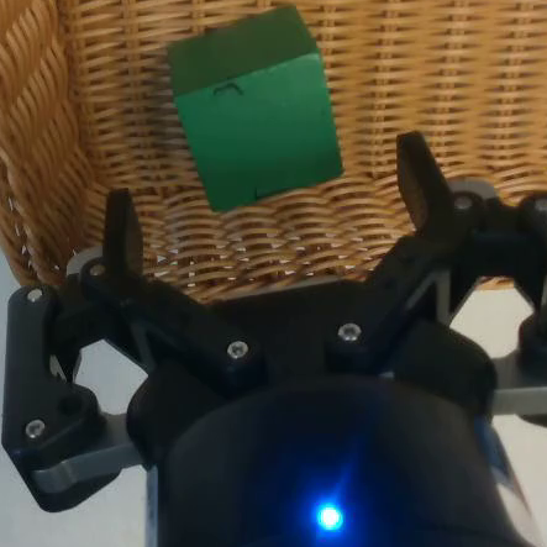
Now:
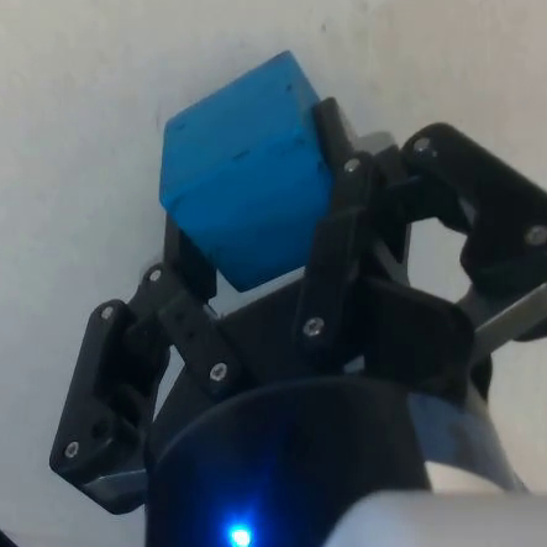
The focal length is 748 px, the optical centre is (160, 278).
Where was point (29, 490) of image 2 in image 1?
out of view
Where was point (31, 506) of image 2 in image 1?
out of view
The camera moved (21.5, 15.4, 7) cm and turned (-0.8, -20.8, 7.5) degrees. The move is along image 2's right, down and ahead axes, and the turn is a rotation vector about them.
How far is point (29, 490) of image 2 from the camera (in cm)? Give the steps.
Match in image 1: out of view, so can't triangulate
Depth ≈ 55.6 cm
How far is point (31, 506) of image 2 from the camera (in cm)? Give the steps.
Match in image 1: out of view, so can't triangulate
Depth ≈ 56.8 cm
